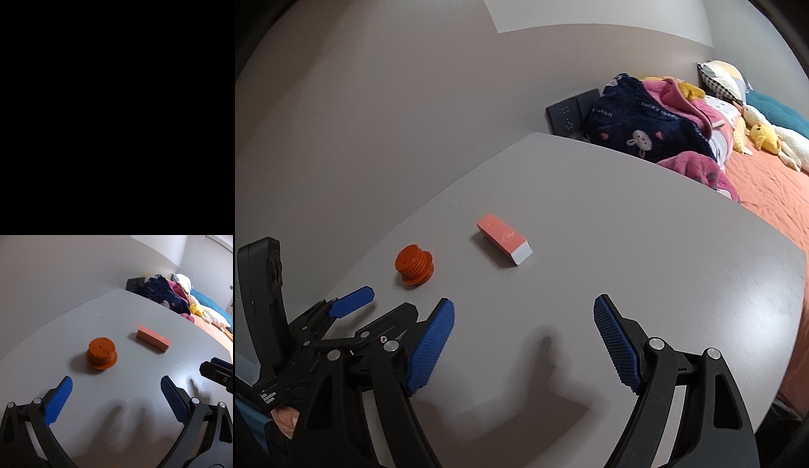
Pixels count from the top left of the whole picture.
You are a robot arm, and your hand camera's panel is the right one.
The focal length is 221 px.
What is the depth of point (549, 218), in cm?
23.2
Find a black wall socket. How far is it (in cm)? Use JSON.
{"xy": [567, 114], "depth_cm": 41.7}
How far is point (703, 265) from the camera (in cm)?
13.9
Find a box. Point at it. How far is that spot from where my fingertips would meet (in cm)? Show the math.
Where the fingertips would meet: pixel (525, 303), depth ≈ 12.9 cm
Box: pixel (505, 239), depth ≈ 20.3 cm
Ahead = object depth − fingertip depth = 20.3 − 12.9 = 7.4 cm
Right of the fingertips ≈ -1.8 cm
Down from the fingertips ≈ -3.9 cm
Straight-line distance = √(ahead² + right² + down²) = √(7.4² + (-1.8)² + (-3.9)²) = 8.6 cm
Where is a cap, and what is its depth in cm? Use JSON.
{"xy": [414, 266], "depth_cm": 21.1}
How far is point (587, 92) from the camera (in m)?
0.41
